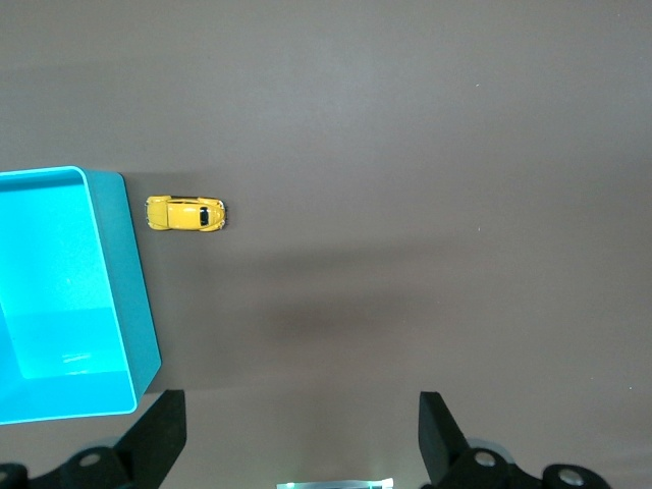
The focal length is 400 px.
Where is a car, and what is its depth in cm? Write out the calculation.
Pixel: (168, 213)
Endpoints: (145, 212), (225, 215)
Size in pixels = √((225 − 145)² + (215 − 212)²) = 80 px
True size ≈ 10.6 cm
Distance = focal length × true size ÷ size in pixels = 400 × 10.6 ÷ 80 = 53.0 cm
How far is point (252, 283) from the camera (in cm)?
57.4
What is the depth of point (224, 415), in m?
0.62
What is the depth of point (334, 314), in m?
0.58
